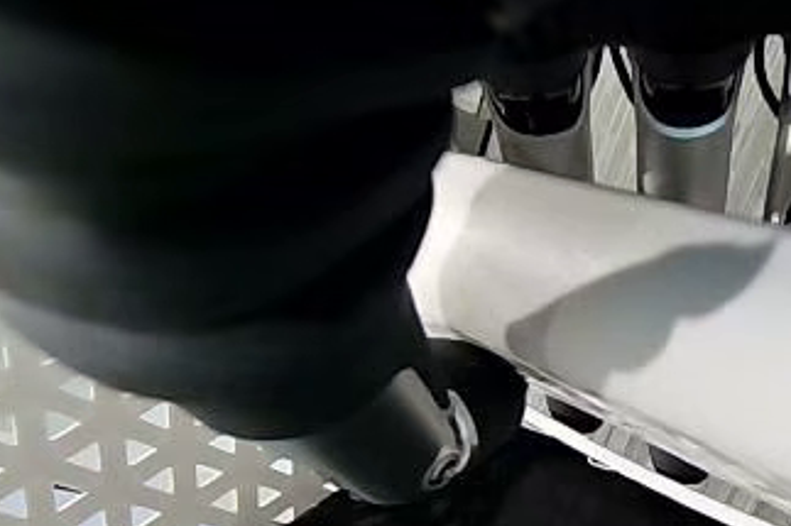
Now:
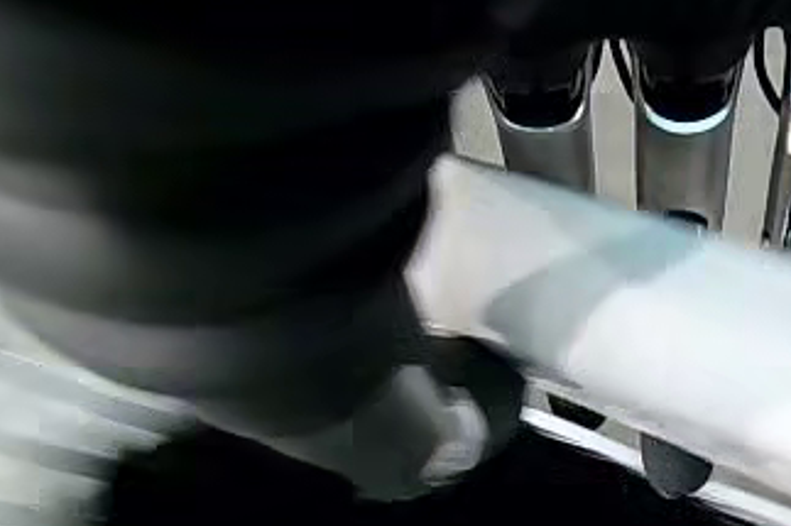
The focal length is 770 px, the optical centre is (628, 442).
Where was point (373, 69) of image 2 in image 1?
on the gripper
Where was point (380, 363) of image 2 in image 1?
on the gripper
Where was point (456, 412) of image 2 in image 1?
on the gripper
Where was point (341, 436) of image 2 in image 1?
on the gripper
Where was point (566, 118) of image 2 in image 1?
on the gripper
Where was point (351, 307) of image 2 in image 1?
on the gripper
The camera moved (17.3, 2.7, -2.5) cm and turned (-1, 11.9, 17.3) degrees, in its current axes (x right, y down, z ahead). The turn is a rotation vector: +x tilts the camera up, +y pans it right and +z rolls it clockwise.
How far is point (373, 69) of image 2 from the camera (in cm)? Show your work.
Match in image 1: it moves with the camera, so can't triangulate
Depth by eye ≈ 5.1 cm
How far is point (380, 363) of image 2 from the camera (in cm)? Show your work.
Match in image 1: it moves with the camera, so can't triangulate
Depth by eye ≈ 7.5 cm
